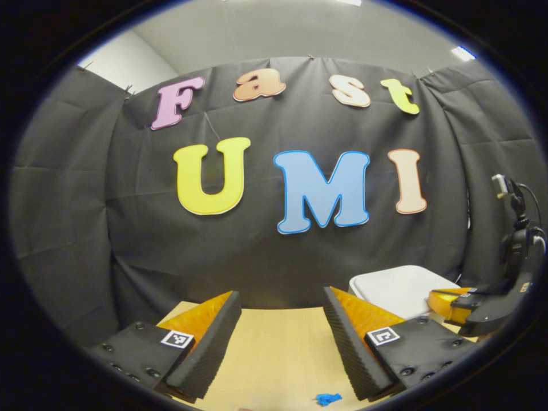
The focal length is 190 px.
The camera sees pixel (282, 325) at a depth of seventeen inches.
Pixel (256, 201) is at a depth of twenty-one inches.
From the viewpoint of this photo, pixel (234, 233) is twenty-one inches away.
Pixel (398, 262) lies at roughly nineteen inches from the camera.
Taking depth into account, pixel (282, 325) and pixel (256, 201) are seventeen inches apart.
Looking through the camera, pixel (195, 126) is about twenty-one inches away.
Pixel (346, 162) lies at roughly twenty inches from the camera.
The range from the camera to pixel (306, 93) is twenty inches.
